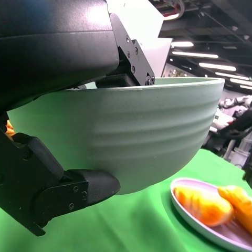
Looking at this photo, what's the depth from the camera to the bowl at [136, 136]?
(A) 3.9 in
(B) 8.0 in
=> (A)
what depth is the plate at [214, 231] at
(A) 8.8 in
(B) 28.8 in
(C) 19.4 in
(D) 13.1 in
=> (D)
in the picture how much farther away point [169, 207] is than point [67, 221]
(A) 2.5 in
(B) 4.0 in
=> (B)
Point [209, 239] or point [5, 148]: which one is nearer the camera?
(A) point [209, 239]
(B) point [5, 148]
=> (B)
